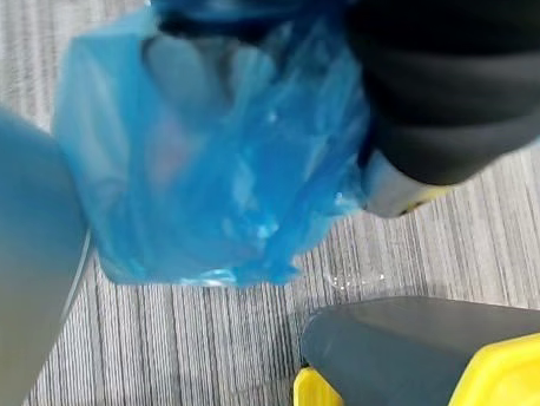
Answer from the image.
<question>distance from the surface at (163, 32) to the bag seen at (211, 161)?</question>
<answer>about 0.027 meters</answer>
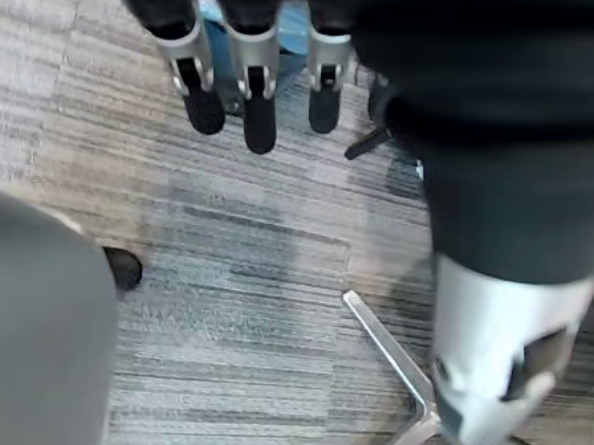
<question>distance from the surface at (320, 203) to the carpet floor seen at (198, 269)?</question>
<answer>about 0.220 meters</answer>
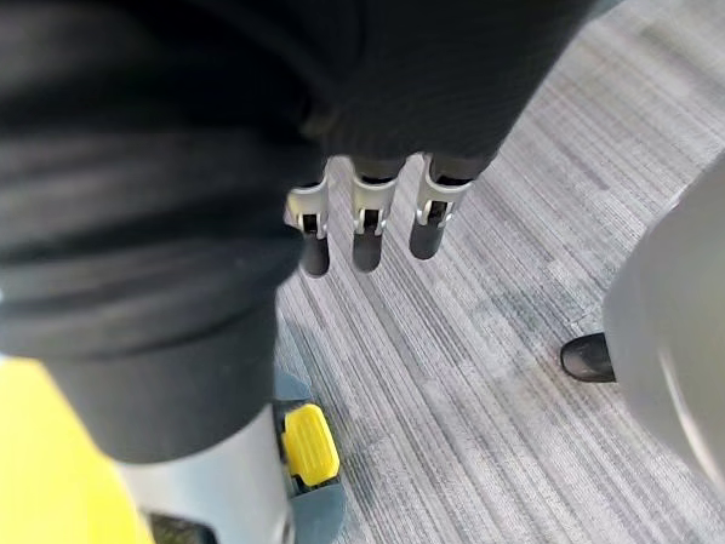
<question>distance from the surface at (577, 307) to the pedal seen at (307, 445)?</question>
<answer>about 0.463 meters</answer>
